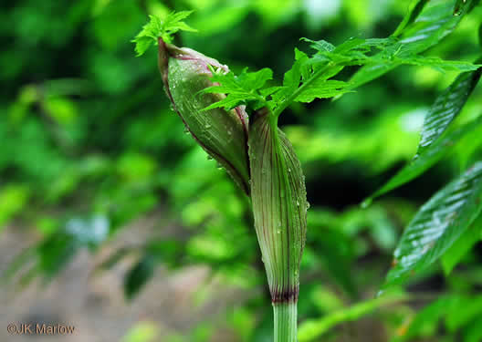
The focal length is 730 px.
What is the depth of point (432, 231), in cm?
51.6
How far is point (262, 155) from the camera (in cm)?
37.1
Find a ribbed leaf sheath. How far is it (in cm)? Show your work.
Position in the image: (277, 205)
Opposite edges: (267, 110), (288, 302)
Size in pixels = √((288 − 267)² + (302 − 110)²) = 193 px
Physical size ≈ 9.9 cm
Depth = focal length × physical size ÷ size in pixels = 730 × 9.9 ÷ 193 = 37.4 cm
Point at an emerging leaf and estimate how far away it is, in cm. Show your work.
Position in the image: (195, 114)
Opposite edges: (161, 39), (248, 192)
Size in pixels = √((248 − 161)² + (192 − 39)²) = 176 px
Physical size ≈ 9.1 cm
Depth = focal length × physical size ÷ size in pixels = 730 × 9.1 ÷ 176 = 37.7 cm
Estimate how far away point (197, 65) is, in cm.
37.3
